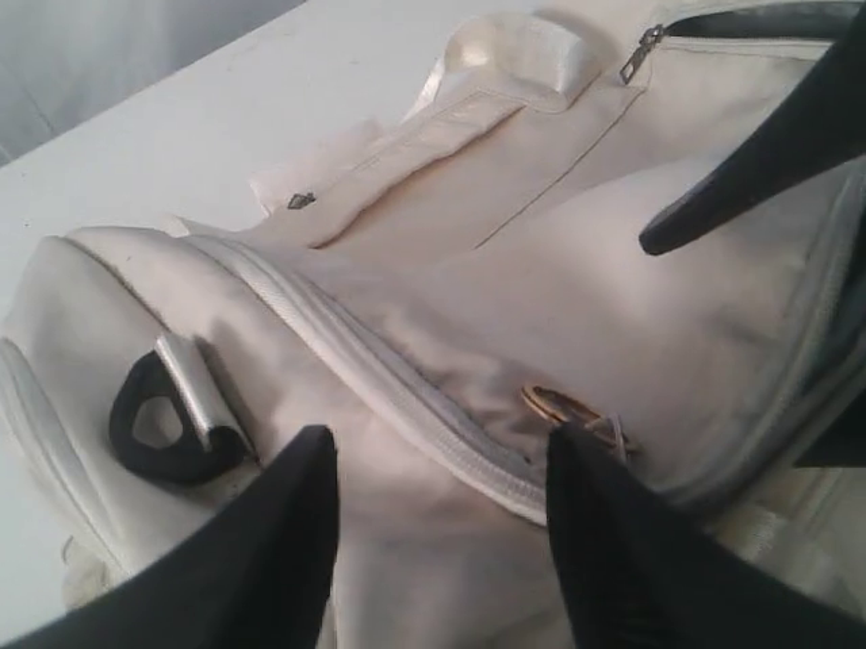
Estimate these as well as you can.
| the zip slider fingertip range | 36 cm |
